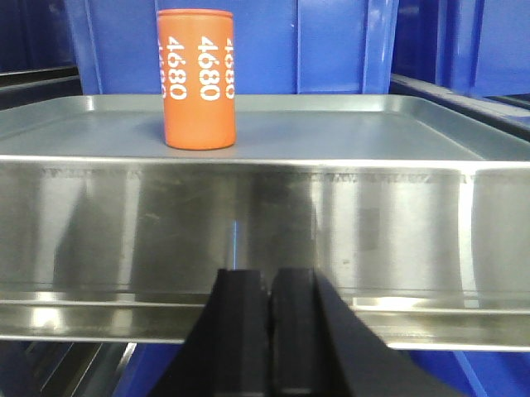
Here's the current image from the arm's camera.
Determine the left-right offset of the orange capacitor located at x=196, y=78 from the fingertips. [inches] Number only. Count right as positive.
-1.5
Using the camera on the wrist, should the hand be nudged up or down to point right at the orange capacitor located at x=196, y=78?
up
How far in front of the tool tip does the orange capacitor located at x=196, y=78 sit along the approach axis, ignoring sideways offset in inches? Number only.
5.8
